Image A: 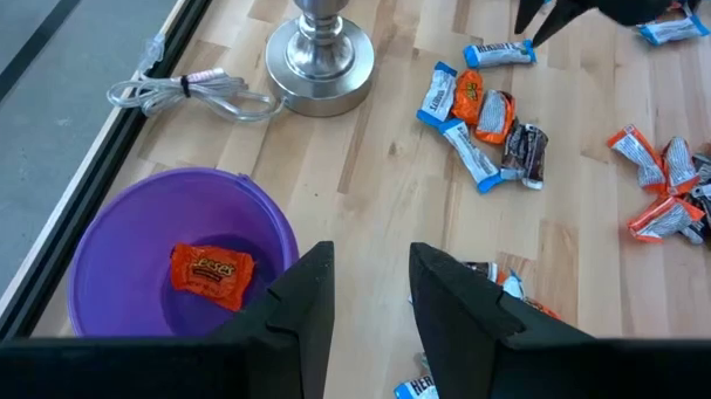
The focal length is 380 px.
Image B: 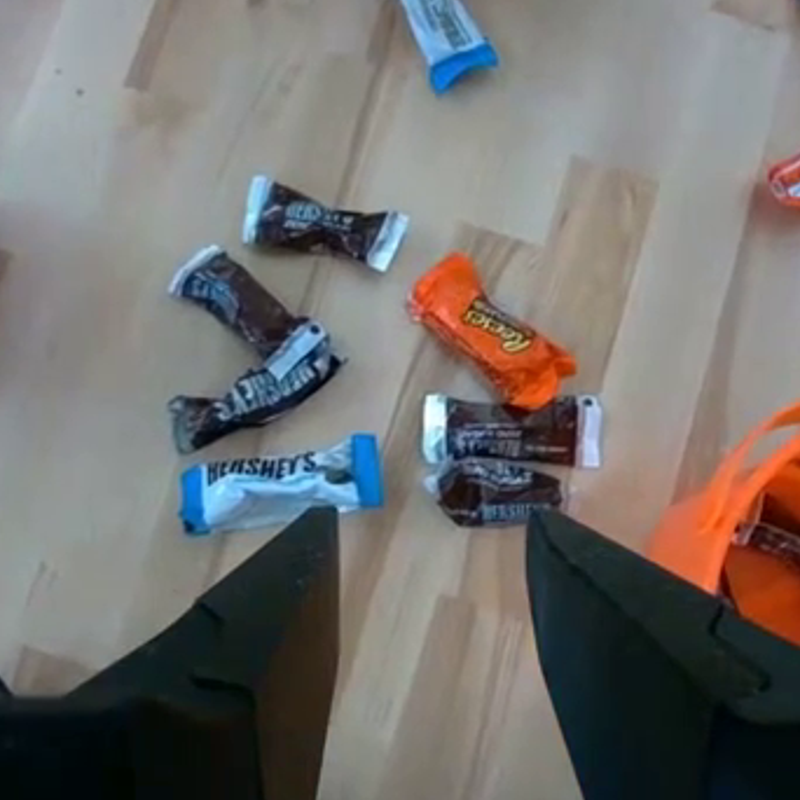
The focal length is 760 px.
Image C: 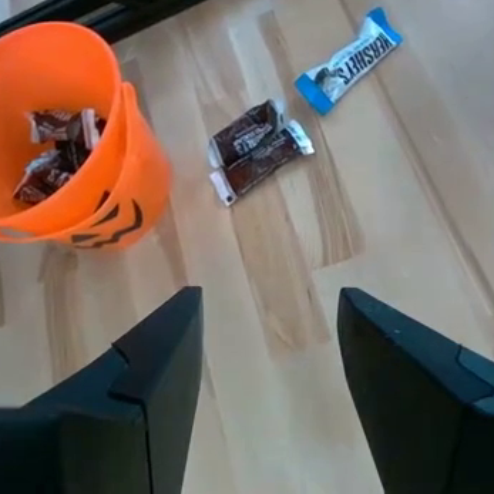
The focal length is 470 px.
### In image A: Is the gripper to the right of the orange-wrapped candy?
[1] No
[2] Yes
2

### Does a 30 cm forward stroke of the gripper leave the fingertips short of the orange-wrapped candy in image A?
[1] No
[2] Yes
1

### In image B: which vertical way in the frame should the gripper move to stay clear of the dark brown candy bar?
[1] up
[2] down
2

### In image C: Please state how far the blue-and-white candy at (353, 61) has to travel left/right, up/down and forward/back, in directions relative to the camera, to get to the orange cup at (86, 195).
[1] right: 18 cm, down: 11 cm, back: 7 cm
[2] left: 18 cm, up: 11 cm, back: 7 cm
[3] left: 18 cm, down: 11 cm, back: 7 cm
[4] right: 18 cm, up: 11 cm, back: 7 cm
3

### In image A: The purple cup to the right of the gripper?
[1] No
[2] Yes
1

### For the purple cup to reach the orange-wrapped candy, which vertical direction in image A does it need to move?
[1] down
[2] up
1

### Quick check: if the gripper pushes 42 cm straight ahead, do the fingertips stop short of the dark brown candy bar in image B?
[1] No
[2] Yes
1

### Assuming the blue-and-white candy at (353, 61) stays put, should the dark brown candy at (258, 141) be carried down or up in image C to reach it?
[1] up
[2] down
1

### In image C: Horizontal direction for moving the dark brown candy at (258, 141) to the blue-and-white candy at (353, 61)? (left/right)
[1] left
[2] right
2

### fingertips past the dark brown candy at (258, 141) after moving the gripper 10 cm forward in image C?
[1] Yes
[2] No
2

